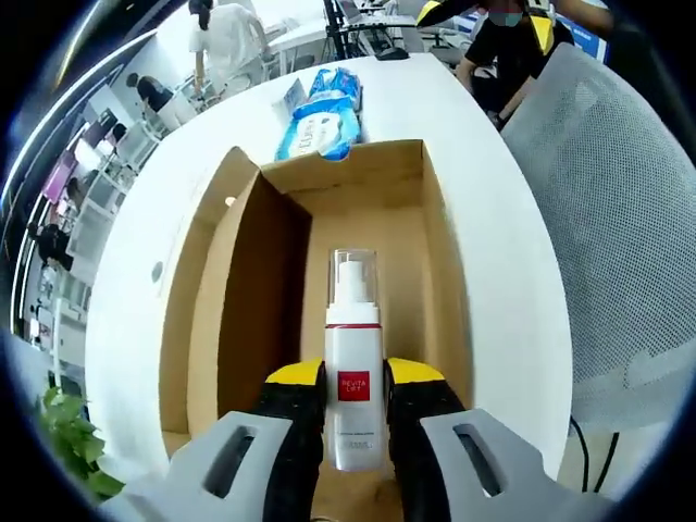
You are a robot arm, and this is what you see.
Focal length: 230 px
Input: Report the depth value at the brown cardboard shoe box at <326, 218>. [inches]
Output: 10.3
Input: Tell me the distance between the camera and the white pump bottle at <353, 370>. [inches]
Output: 3.8
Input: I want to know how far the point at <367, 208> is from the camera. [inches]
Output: 9.8
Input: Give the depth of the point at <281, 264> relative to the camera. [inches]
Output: 8.4
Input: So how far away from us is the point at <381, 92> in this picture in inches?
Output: 14.8
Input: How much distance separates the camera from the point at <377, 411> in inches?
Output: 3.5
